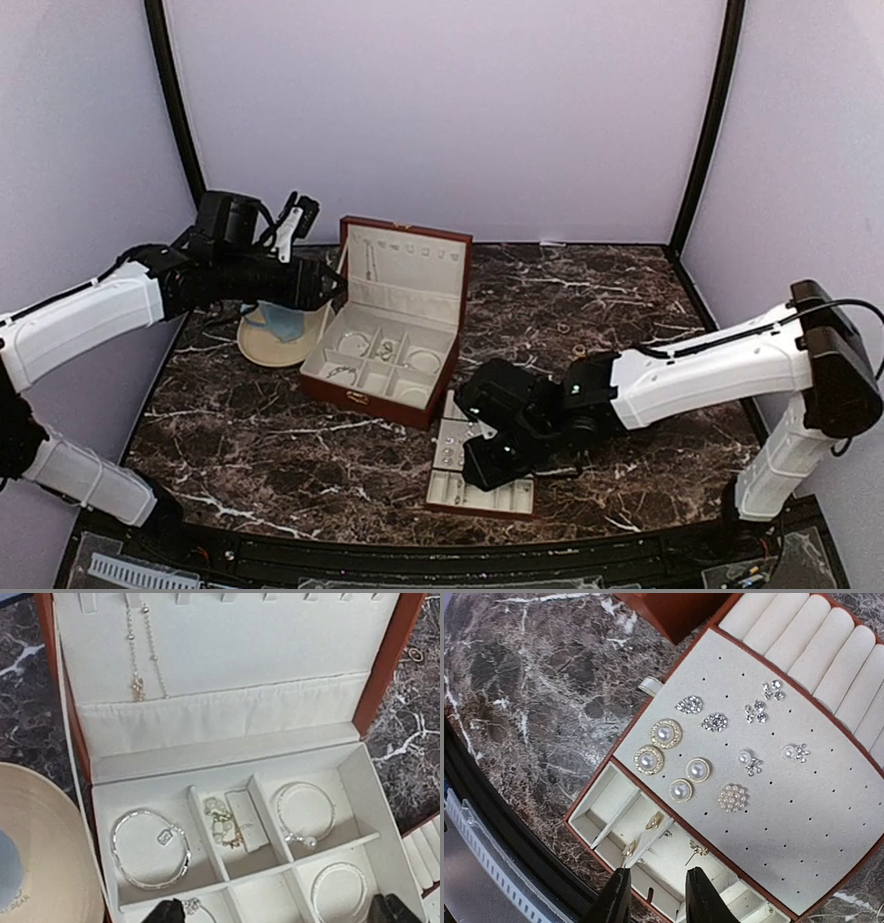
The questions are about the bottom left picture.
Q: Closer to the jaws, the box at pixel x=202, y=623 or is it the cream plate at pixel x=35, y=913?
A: The box.
